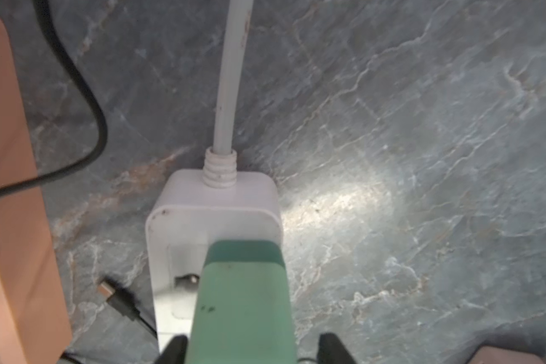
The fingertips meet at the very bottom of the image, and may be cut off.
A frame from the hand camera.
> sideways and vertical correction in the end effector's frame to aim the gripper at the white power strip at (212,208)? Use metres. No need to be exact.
It's 0.01 metres to the left and 0.04 metres up in the gripper's frame.
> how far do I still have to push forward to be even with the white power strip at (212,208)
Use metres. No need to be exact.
Approx. 0.02 metres.
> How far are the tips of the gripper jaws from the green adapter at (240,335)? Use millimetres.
The green adapter at (240,335) is 36 millimetres away.
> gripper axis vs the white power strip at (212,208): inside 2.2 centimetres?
no
